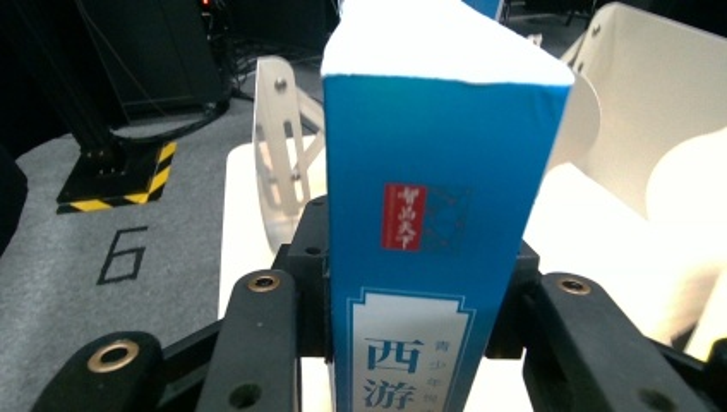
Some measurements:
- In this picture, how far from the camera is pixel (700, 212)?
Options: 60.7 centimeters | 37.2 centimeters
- 37.2 centimeters
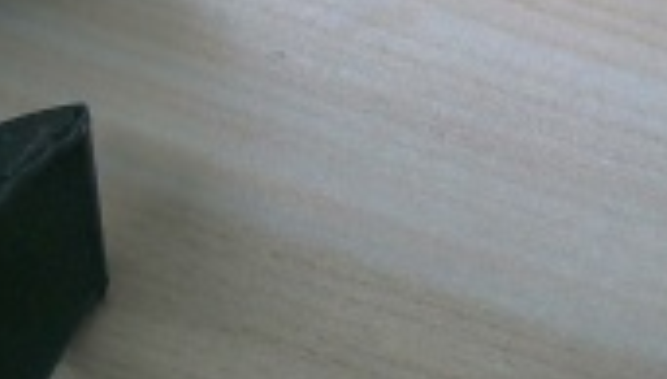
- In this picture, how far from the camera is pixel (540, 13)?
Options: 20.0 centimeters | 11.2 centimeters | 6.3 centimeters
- 11.2 centimeters
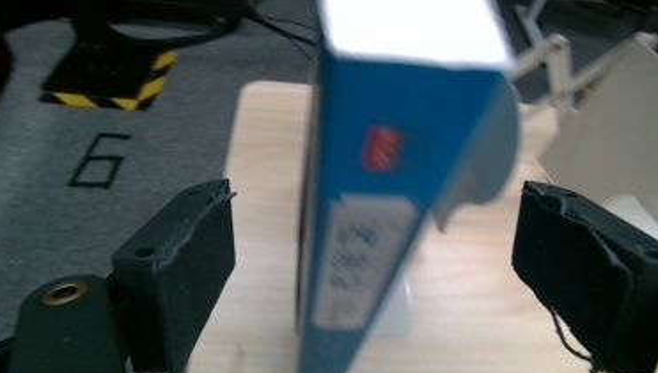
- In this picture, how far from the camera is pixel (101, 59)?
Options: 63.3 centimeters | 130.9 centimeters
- 130.9 centimeters
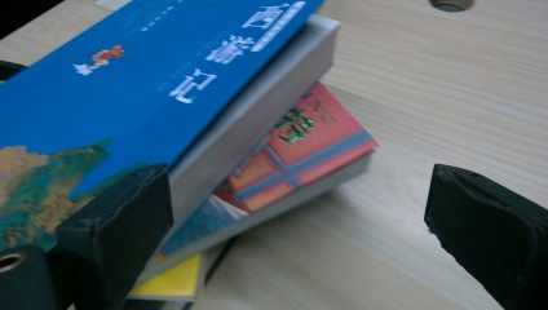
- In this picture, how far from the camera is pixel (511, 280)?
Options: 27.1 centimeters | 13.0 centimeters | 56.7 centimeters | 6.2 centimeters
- 6.2 centimeters
